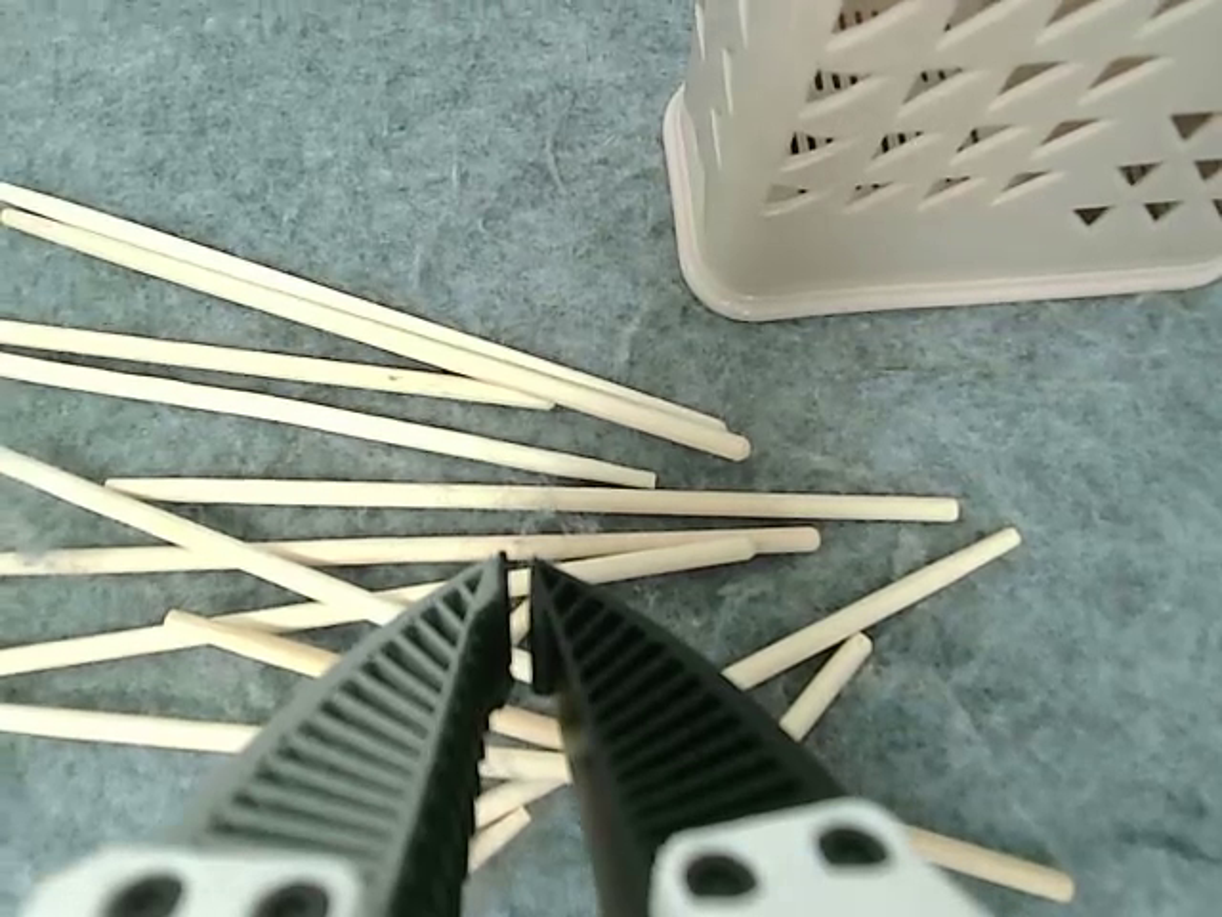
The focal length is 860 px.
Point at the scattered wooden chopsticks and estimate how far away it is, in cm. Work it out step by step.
Pixel: (535, 501)
Endpoints: (111, 487), (959, 510)
Size in the image = √((959 − 111)² + (510 − 487)²) = 848 px
True size ≈ 19.6 cm
Distance = focal length × true size ÷ size in the image = 860 × 19.6 ÷ 848 = 19.9 cm
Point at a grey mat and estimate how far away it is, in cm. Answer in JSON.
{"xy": [287, 113], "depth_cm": 23.2}
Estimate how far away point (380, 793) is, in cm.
8.3
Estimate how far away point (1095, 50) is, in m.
0.135
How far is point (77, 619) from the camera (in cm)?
19.4
